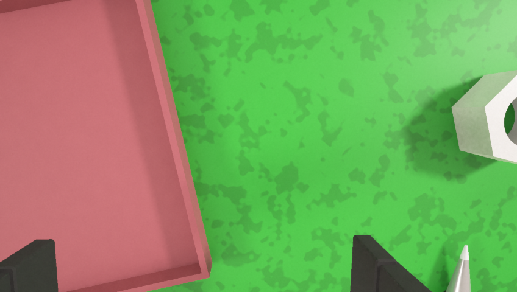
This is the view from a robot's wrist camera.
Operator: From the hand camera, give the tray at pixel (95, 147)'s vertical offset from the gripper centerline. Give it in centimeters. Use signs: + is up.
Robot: +3.9
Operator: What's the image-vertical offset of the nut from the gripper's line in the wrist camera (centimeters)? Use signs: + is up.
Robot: +5.2
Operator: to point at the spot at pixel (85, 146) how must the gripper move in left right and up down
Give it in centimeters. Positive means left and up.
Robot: +6.0, +3.9
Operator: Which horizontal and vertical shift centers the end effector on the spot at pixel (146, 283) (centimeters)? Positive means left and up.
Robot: +3.2, -2.3
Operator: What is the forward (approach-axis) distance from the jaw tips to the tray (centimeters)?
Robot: 4.2
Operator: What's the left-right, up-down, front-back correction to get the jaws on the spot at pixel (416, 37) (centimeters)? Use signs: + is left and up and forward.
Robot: -9.6, +9.0, +4.4
